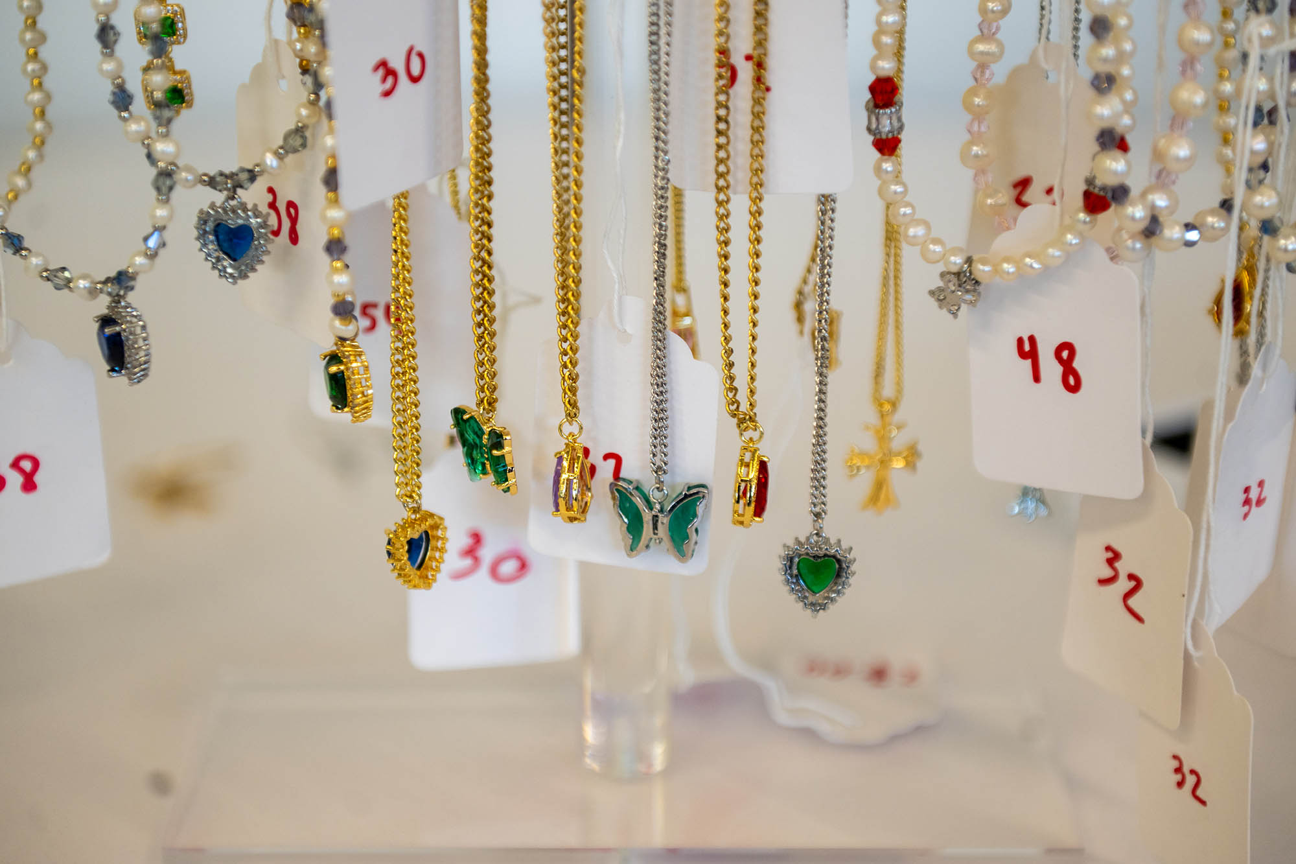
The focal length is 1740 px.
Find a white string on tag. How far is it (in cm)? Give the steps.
Position in the image: (1225, 334)
Edges: (1193, 655), (1256, 38)
Apparent size = sqrt((1256 - 1193)**2 + (655 - 38)**2) = 620 px
Real size ~ 11.2 cm
Distance from the camera = focal length * real size / apparent size = 1740 * 11.2 / 620 = 31.4 cm
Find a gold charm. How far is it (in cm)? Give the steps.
Position in the image: (882, 461)
Edges: (875, 510), (890, 404)
Apparent size = sqrt((890 - 875)**2 + (510 - 404)**2) = 107 px
Real size ~ 2.7 cm
Distance from the camera = focal length * real size / apparent size = 1740 * 2.7 / 107 = 43.9 cm
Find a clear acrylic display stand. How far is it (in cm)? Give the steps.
Position in the image: (571, 811)
Edges: (189, 772), (1064, 791)
Apparent size = sqrt((1064 - 189)**2 + (791 - 772)**2) = 875 px
Real size ~ 21.2 cm
Distance from the camera = focal length * real size / apparent size = 1740 * 21.2 / 875 = 42.2 cm
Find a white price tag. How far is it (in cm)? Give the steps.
Position in the image: (284, 203)
Edges: (268, 45), (302, 335)
Apparent size = sqrt((302 - 268)**2 + (335 - 45)**2) = 292 px
Real size ~ 6.0 cm
Distance from the camera = focal length * real size / apparent size = 1740 * 6.0 / 292 = 35.8 cm
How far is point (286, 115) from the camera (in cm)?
35.3
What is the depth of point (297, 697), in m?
0.461
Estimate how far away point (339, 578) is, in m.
0.518
